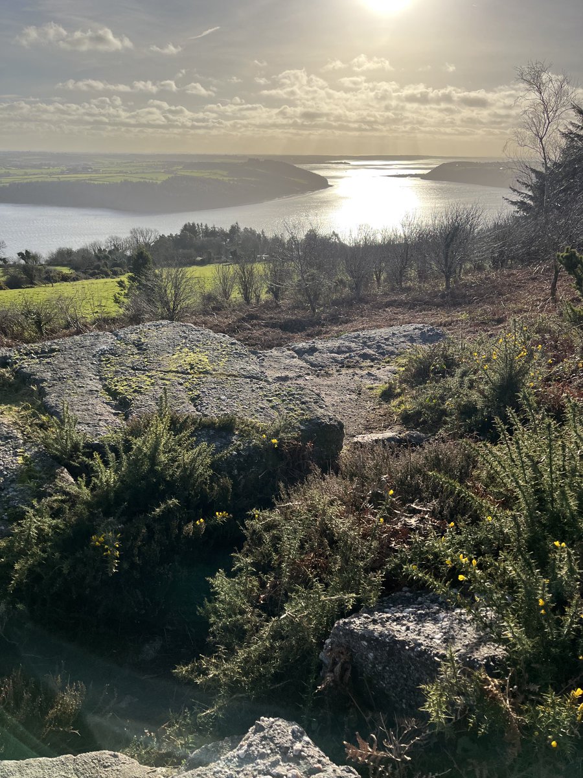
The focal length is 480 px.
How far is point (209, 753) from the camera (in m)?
2.668
